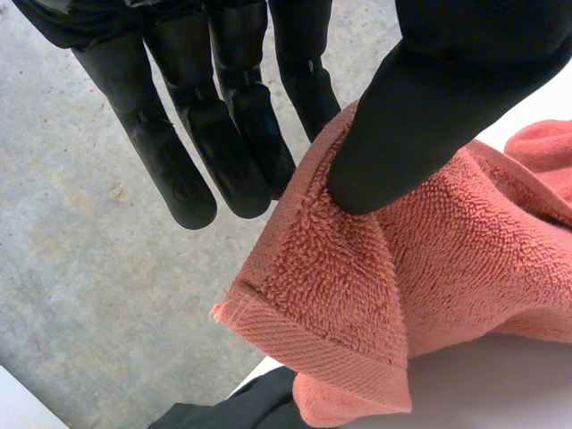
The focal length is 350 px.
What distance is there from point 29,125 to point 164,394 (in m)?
0.53

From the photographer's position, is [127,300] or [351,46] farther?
[351,46]

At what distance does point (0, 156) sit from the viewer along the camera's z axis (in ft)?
1.96

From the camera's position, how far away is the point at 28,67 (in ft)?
2.01

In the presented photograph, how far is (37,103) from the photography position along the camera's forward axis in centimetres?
61.3

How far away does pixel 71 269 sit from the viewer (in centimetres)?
60.6

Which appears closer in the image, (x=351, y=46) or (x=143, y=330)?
(x=143, y=330)

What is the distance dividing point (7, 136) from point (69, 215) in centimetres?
17.0

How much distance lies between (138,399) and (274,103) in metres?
0.61

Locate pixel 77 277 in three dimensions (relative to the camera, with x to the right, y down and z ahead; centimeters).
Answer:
(-36.5, 10.5, 60.7)

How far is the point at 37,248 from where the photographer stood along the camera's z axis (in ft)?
1.96

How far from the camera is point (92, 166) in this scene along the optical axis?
0.62m

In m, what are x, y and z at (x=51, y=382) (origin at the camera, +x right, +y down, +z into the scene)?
(-0.398, 0.278, 0.588)

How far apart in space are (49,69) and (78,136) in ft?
0.42

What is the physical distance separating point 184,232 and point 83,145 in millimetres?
237

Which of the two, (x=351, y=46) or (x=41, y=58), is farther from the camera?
(x=351, y=46)

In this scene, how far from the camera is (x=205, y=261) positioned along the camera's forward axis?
0.65 metres

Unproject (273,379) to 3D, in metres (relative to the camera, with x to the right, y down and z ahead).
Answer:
(-0.017, 0.216, 0.465)

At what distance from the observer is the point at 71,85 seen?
0.63 metres

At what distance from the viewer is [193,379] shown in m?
0.63

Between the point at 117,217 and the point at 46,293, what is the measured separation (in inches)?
6.79
